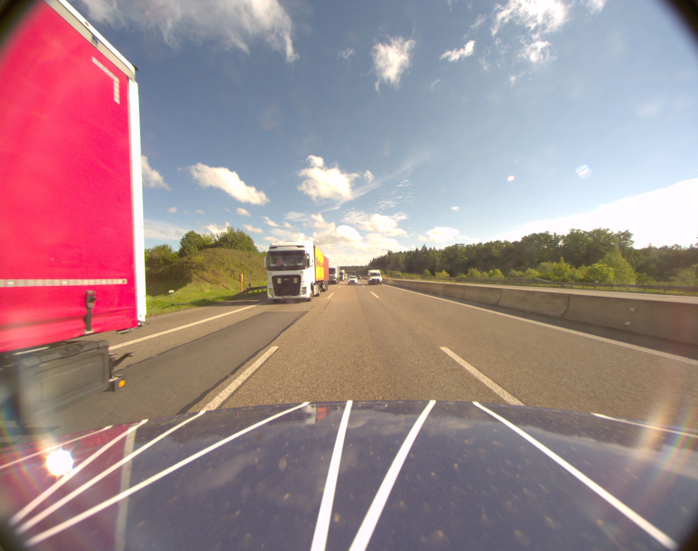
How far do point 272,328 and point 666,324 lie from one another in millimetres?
9876

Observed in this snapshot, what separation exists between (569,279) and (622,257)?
68.4ft

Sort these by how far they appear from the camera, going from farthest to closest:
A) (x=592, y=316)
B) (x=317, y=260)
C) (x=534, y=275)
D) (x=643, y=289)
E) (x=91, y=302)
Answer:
(x=534, y=275)
(x=643, y=289)
(x=317, y=260)
(x=592, y=316)
(x=91, y=302)

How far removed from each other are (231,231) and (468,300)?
52.4m

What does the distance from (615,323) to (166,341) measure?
1199 centimetres

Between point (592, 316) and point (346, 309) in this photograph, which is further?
point (346, 309)

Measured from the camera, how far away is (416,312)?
10.5 metres

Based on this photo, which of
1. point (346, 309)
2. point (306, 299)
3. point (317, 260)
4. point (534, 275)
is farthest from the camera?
point (534, 275)

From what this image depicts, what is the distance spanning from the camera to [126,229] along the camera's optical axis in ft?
8.75

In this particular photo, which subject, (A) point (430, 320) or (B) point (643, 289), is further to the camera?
(B) point (643, 289)

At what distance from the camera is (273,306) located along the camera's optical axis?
14144 mm

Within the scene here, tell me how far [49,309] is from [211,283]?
26.9 metres

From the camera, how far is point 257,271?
3547cm

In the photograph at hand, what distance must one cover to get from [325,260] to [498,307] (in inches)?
661

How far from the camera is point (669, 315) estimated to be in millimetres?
5302

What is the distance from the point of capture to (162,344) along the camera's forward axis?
6.49 metres

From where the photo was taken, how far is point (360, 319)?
30.4 ft

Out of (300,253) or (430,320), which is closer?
(430,320)

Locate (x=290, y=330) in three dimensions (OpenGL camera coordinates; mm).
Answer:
(-1900, -1641, -7751)

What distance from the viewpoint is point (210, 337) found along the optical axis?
712 cm

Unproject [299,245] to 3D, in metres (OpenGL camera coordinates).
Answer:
(-3.05, 1.99, -14.81)

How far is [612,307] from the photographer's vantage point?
647 centimetres

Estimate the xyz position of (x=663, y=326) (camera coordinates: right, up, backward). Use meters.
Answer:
(6.88, -1.07, -5.39)
